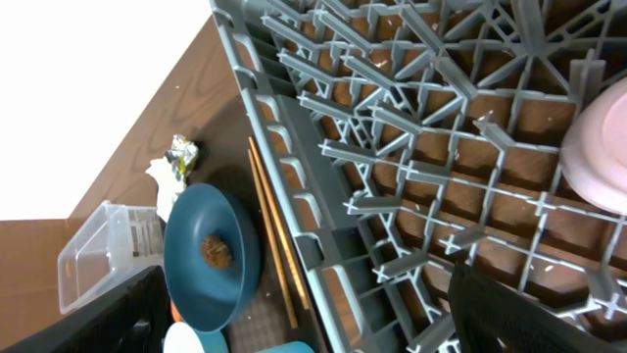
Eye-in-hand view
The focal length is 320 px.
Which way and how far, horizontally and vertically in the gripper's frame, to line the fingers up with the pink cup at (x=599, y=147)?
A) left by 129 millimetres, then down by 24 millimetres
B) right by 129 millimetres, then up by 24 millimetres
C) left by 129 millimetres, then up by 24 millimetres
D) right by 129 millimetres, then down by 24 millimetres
B
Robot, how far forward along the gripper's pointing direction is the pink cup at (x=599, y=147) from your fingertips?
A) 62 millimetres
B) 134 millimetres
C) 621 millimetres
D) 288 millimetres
A
